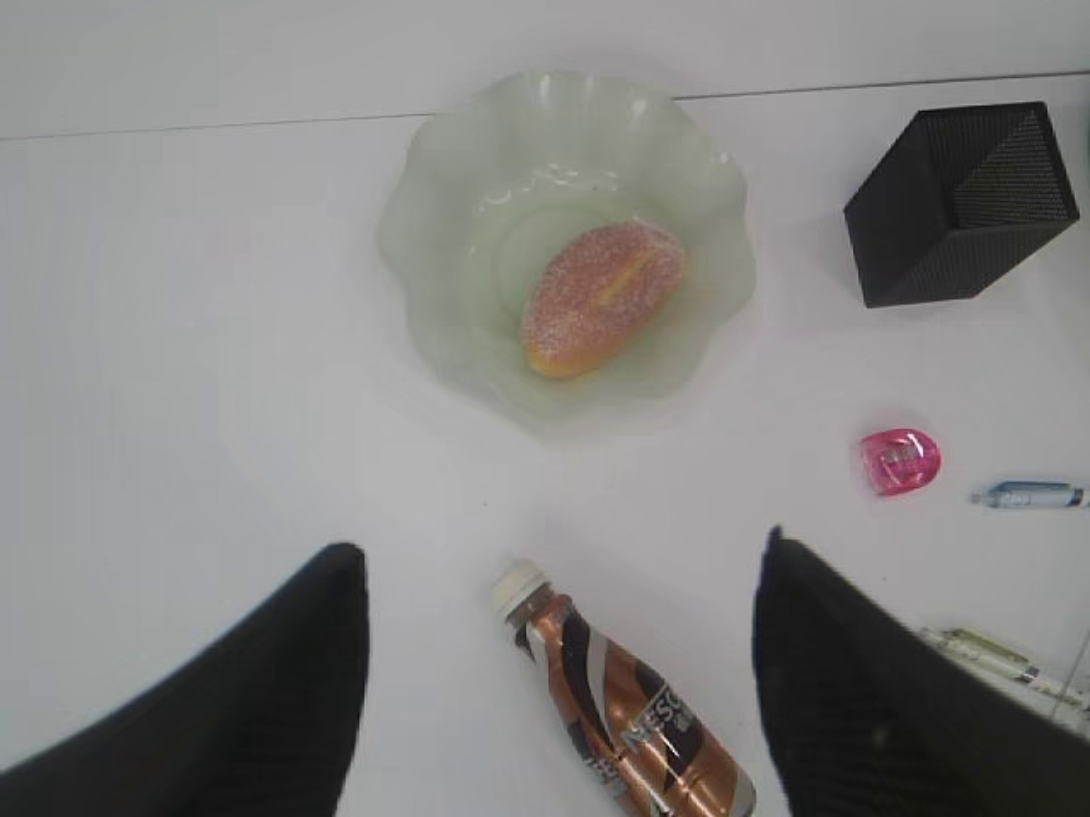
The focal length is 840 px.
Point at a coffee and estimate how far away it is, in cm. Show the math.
Pixel: (631, 715)
Endpoints: (573, 742), (654, 672)
Size in pixels = sqrt((654 - 573)^2 + (742 - 672)^2) = 107 px
True size: about 5.3 cm
Distance from the camera = focal length * true size / size in pixels = 840 * 5.3 / 107 = 41.6 cm
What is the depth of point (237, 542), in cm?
48.2
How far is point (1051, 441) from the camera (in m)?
0.510
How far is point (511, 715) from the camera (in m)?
0.459
